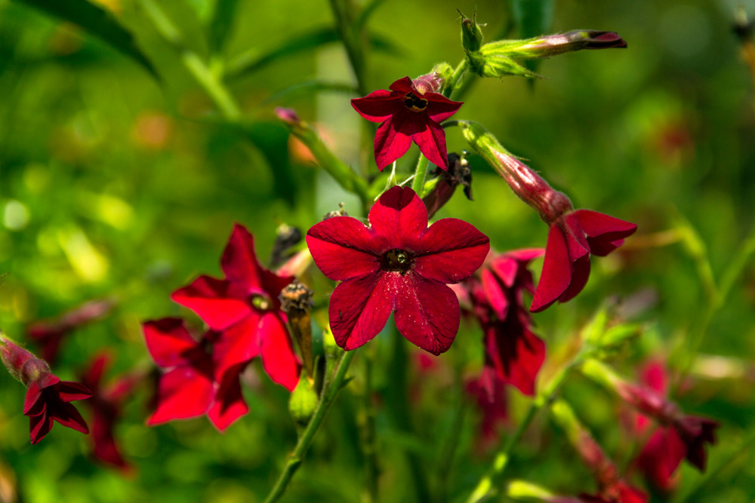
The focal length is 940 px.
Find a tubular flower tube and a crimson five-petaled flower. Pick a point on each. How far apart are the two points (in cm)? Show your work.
Tubular flower tube: at (559, 221), depth ≈ 20.7 cm
Crimson five-petaled flower: at (395, 271), depth ≈ 21.0 cm
Offset across the image ≈ 3.7 cm
Depth offset = 21.0 - 20.7 = 0.3 cm
Distance = sqrt(offset across the image^2 + depth offset^2) = sqrt(3.7^2 + 0.3^2) = 3.7 cm
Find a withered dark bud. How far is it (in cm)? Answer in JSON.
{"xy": [300, 320], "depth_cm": 22.5}
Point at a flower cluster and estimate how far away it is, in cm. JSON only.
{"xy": [223, 341], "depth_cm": 23.8}
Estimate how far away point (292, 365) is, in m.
0.229
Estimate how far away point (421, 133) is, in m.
0.200
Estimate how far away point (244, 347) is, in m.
0.237
